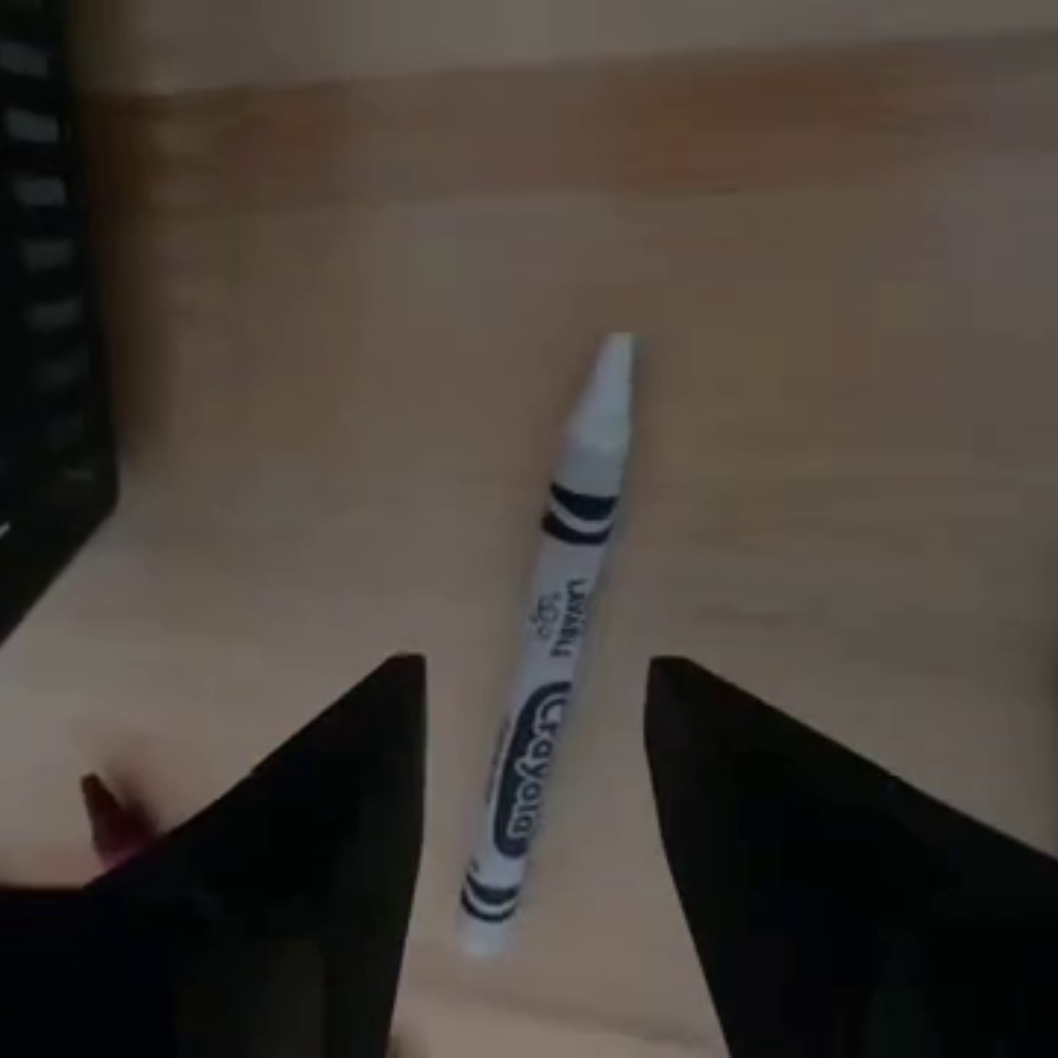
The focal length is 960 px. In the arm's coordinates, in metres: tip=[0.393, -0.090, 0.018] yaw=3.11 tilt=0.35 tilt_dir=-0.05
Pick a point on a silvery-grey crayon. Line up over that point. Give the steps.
Silvery-grey crayon: pixel (551, 662)
Where the gripper would land: (580, 648)
Offset right in the image: about -0.004 m
Offset up in the image: about -0.002 m
Image right, in the arm's axes = (cos(yaw), sin(yaw)) = (cos(3.11), sin(3.11)) = (-1.000, 0.032)
Image up, in the arm's axes = (-sin(yaw), cos(yaw)) = (-0.032, -1.000)
Move = offset right * image right + offset up * image up = -0.004 * (-1.000, 0.032) + (-0.002) * (-0.032, -1.000) = (0.004, 0.002) m
Goal = tip + move = (0.393, -0.090) + (0.004, 0.002) = (0.397, -0.088) m
Distance to move = sqrt(0.004^2 + 0.002^2) = 0.004 m
Lined up before the move (within 0.02 m)? 0.004 < 0.02, so yes
